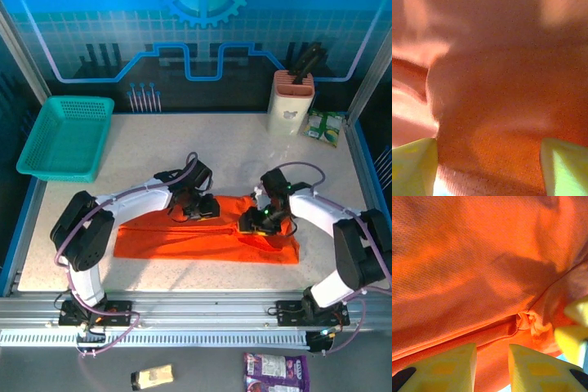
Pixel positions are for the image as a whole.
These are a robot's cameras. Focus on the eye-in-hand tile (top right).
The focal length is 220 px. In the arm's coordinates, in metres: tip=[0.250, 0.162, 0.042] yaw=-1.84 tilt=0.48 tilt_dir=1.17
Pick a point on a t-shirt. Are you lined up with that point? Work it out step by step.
T-shirt: at (529, 43)
Spot straight below the gripper: (495, 139)
Error right in the image: about 0.008 m
Error up in the image: about 0.042 m
Image right, in the arm's axes = (cos(yaw), sin(yaw)) = (cos(-1.84), sin(-1.84)) = (-0.266, -0.964)
Image up, in the arm's axes = (-sin(yaw), cos(yaw)) = (0.964, -0.266)
Move = error right * image right + error up * image up = 0.008 * (-0.266, -0.964) + 0.042 * (0.964, -0.266) = (0.038, -0.019) m
New position = tip + move = (0.250, 0.162) + (0.038, -0.019) = (0.288, 0.143) m
Distance to move = sqrt(0.038^2 + (-0.019)^2) = 0.042 m
Lined up (within 0.02 m)? 0.042 >= 0.02, so no
